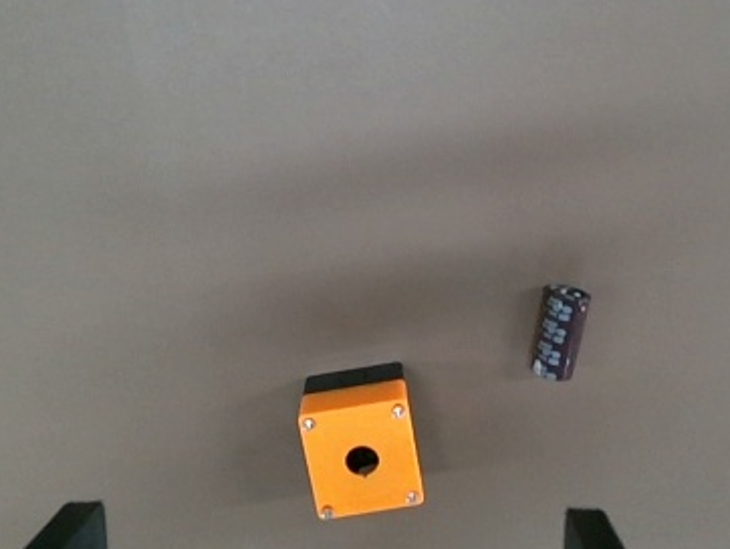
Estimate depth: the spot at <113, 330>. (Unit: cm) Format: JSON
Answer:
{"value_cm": 55.6}
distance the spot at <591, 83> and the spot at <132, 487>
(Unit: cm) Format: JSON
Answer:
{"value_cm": 44.0}
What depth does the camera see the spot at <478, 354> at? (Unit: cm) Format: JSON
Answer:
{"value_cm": 56.5}
